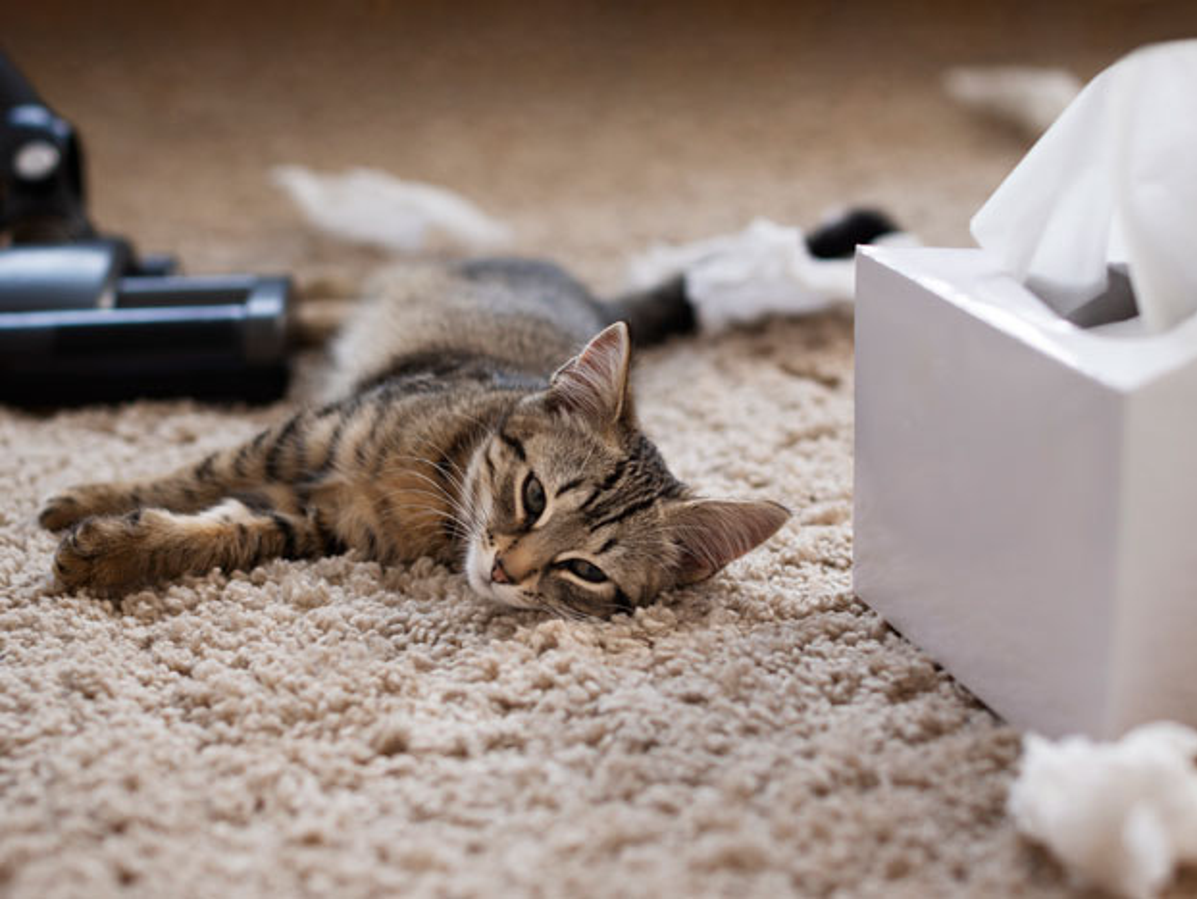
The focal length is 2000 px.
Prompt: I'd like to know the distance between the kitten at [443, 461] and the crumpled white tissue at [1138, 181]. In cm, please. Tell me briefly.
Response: Around 32.0 cm, point to point.

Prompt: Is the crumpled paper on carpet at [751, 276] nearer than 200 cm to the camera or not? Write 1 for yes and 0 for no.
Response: 1

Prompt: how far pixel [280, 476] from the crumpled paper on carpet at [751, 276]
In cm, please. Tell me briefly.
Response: Around 30.4 cm, point to point.

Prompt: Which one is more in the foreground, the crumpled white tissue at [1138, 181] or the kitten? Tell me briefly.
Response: It's the crumpled white tissue.

